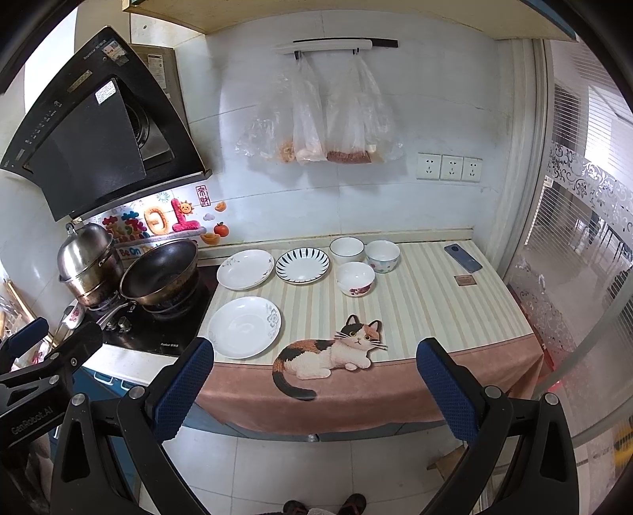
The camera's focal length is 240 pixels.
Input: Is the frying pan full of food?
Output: No, it looks empty.
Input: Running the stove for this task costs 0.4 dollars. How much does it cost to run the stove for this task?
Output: 0.4 dollars
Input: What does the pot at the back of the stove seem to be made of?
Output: It seems to be made of shiny metal, probably stainless steel.
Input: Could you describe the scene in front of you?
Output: I'm looking down at a kitchen counter with a striped cover, holding some white plates, bowls and a phone. A stove with a pan and a pot is on the left under a black range hood, and plastic bags hang on the tiled wall. A sliding glass door is on the right, and two grippers with blue pads reach in from below.
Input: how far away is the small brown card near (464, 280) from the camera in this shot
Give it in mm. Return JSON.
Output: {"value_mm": 692}
